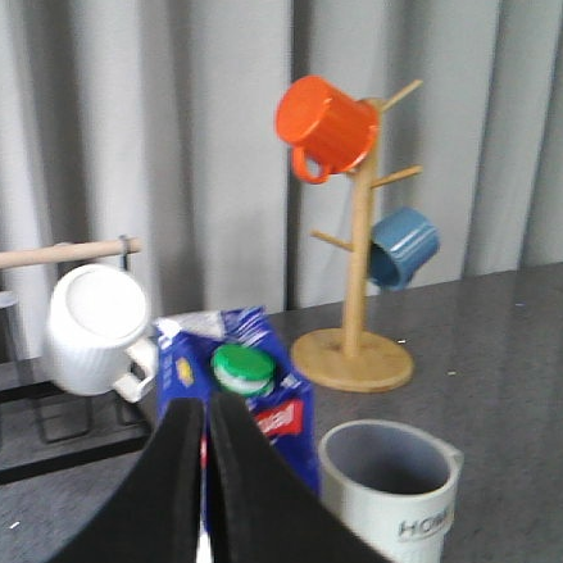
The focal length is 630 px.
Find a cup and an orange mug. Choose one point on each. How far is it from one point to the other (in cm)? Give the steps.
Cup: at (99, 305), depth ≈ 47.7 cm
Orange mug: at (330, 128), depth ≈ 55.1 cm
Difference across the image ≈ 24.1 cm
Depth difference = 55.1 - 47.7 = 7.4 cm
Straight-line distance = sqrt(difference across the image^2 + depth difference^2) = sqrt(24.1^2 + 7.4^2) = 25.2 cm
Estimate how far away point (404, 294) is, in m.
0.899
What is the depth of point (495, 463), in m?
0.553
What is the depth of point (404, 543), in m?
0.370
